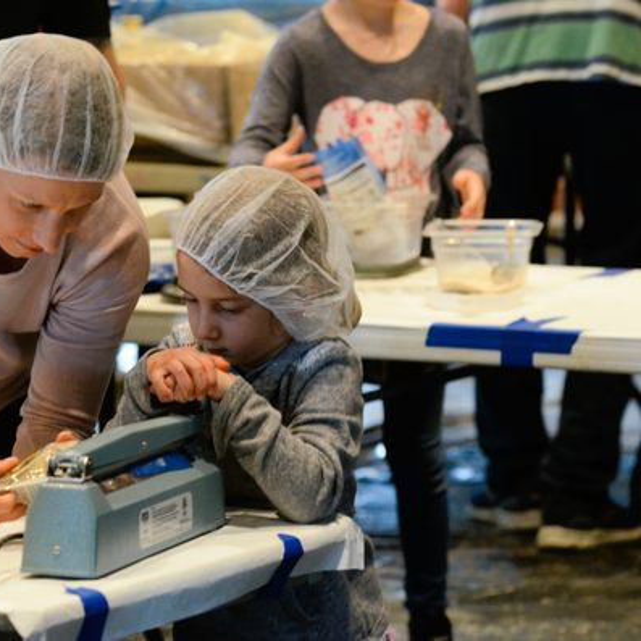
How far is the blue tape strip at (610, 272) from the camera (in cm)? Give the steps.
Endpoints: (588, 276), (633, 269)
Real size ≈ 8.5 cm
Size in pixels = √((633 - 588)² + (276 - 269)²) = 46 px
Focal length ≈ 2410 px
Depth = focal length × real size / size in pixels = 2410 × 8.5 / 46 = 445.3 cm
